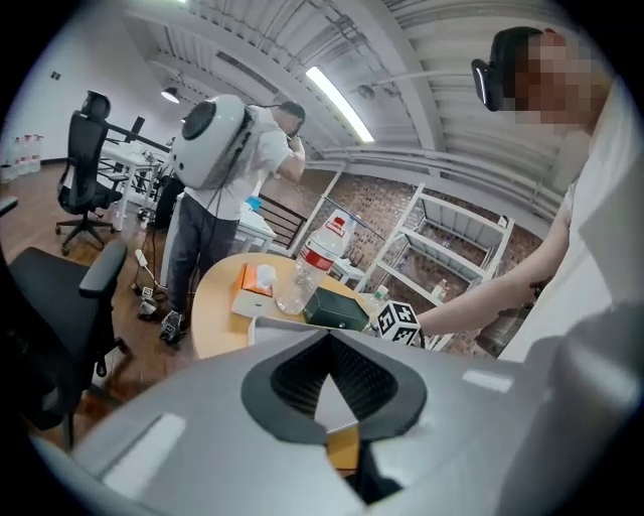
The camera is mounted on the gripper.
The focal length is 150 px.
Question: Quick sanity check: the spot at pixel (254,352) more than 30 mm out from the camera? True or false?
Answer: true

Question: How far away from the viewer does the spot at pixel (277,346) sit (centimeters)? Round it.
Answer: 8 cm

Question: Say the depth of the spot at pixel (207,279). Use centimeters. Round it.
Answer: 37 cm

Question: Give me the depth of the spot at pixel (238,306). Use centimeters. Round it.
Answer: 33 cm

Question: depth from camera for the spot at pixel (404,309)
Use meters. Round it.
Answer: 0.30 m

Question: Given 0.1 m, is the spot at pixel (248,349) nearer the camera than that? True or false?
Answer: true

